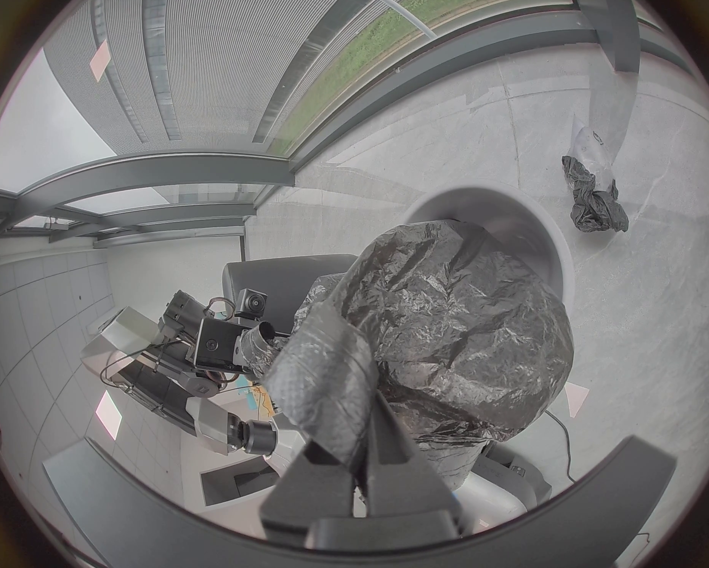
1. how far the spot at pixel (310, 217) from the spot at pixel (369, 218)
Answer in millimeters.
about 489 mm
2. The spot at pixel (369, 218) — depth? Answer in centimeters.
about 64.1 cm
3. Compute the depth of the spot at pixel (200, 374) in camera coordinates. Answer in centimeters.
about 23.6 cm
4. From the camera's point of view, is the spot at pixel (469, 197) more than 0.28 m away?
no
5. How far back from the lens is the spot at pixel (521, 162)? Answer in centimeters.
about 26.3 cm
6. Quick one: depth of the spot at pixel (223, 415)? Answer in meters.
about 0.341 m
